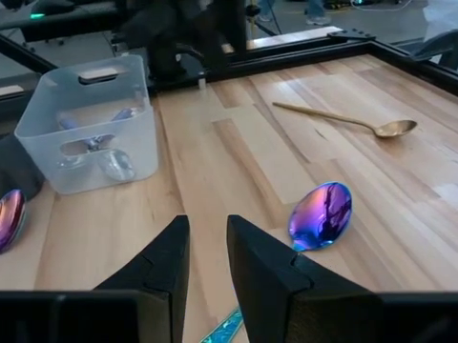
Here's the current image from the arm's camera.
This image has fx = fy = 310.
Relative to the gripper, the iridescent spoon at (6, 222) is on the left.
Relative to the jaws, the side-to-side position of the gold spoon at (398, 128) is 0.238 meters to the right.
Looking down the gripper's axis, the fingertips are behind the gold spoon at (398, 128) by 0.256 meters.
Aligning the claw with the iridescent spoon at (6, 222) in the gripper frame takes 0.182 meters to the left and 0.093 meters down.
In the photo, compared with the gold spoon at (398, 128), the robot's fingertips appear lower.
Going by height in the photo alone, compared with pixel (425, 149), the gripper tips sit lower.
